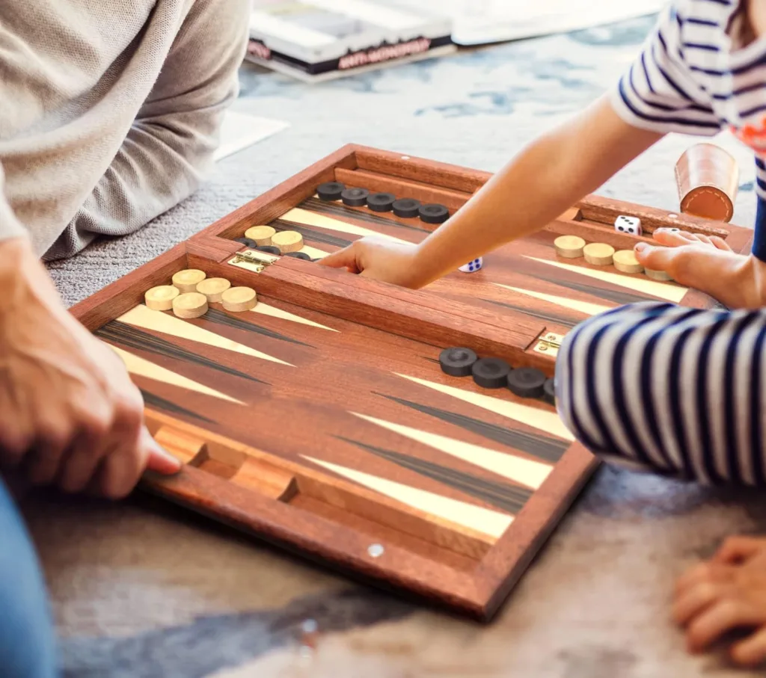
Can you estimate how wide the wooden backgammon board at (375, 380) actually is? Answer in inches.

18.6 inches.

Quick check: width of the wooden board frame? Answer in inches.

21.0 inches.

